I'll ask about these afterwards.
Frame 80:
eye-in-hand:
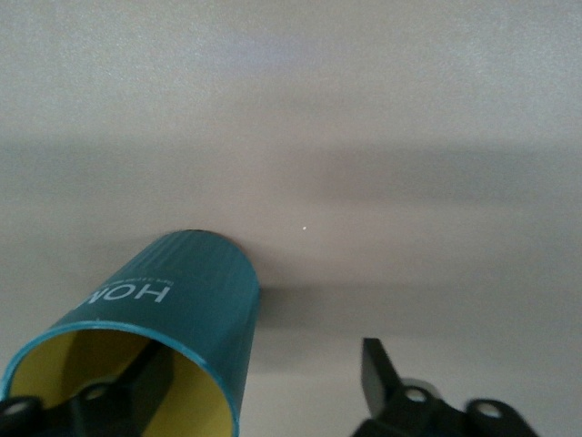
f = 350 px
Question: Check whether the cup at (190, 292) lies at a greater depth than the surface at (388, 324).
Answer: no

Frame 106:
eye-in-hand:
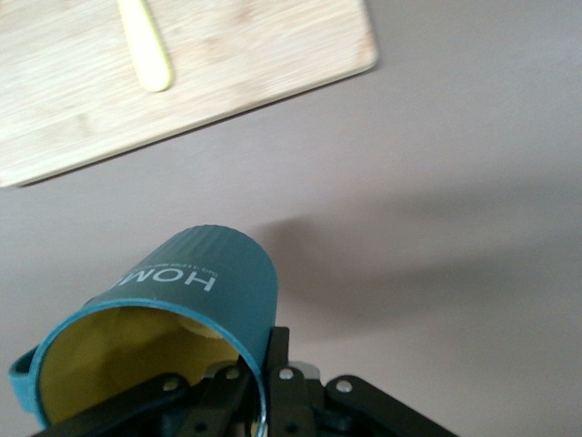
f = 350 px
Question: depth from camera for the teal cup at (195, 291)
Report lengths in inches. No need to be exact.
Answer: approx. 5 in

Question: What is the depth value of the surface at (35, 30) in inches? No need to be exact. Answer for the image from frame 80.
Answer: approx. 7 in

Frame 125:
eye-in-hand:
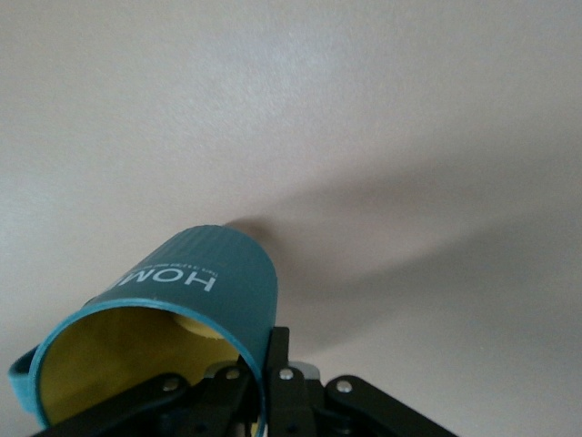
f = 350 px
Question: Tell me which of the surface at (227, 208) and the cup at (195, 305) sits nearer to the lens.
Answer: the cup at (195, 305)

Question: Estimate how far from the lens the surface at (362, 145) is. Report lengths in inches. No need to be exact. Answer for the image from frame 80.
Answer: approx. 7 in

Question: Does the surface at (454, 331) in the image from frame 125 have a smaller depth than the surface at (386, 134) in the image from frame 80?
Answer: no

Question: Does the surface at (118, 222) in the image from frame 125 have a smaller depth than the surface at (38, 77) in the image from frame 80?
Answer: no

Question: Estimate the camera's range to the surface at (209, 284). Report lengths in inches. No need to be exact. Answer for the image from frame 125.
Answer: approx. 5 in

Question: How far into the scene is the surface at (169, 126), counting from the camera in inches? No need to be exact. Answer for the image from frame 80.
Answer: approx. 7 in

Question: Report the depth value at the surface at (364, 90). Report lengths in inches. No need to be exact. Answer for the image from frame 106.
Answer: approx. 10 in

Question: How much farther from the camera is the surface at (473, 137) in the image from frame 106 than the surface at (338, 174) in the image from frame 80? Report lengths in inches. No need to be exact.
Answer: 3 in

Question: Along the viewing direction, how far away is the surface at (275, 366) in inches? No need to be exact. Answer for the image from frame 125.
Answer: approx. 5 in

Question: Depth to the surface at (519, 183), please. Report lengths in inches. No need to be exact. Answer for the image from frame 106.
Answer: approx. 10 in

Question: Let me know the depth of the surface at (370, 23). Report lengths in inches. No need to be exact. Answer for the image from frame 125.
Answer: approx. 8 in

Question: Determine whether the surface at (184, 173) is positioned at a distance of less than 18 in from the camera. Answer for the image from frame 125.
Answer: yes

